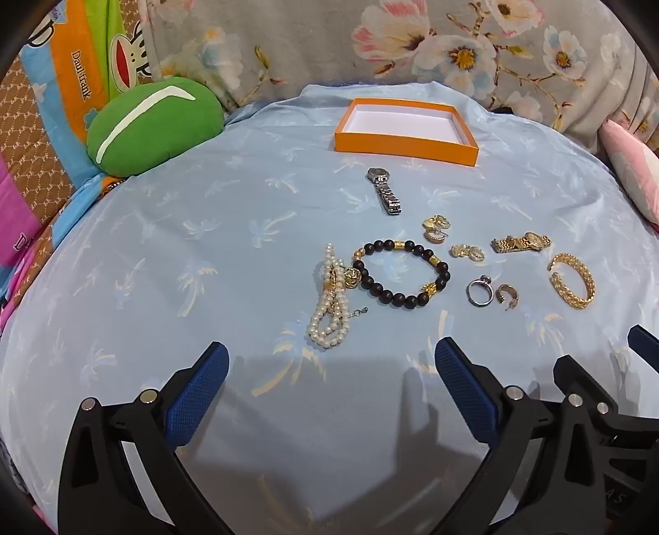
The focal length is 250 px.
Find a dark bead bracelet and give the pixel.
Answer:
[402, 270]

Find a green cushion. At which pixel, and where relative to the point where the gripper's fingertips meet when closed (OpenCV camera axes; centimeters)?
(153, 124), offset (-38.7, -34.8, 25.6)

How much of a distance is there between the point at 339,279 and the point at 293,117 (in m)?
0.461

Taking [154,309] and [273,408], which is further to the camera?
[154,309]

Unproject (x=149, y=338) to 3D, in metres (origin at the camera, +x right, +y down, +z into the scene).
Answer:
(-0.130, 0.052, 0.144)

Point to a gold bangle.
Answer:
(573, 281)

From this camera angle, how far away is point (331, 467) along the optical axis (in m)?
0.091

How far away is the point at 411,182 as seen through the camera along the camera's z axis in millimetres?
265

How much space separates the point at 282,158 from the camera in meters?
0.334

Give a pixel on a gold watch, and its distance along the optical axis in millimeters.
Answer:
[521, 243], 181 millimeters

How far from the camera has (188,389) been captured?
7.1 cm

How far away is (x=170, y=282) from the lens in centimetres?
18.0

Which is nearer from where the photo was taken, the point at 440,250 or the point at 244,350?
the point at 244,350

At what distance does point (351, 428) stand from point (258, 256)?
14.1 centimetres

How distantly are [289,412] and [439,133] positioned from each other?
469 millimetres

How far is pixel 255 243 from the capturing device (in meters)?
0.206

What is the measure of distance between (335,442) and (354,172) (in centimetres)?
27.3

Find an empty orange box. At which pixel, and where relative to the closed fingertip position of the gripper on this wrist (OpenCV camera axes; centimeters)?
(406, 138), offset (10.4, -20.8, 16.9)

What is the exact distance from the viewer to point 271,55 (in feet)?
1.410

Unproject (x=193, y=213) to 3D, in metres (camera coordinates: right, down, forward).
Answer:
(-0.154, -0.060, 0.252)

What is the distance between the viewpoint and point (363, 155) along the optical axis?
1.059 ft

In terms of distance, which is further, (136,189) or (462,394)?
(136,189)

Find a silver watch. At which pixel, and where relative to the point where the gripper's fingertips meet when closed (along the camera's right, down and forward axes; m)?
(385,191), offset (0.056, -0.109, 0.107)
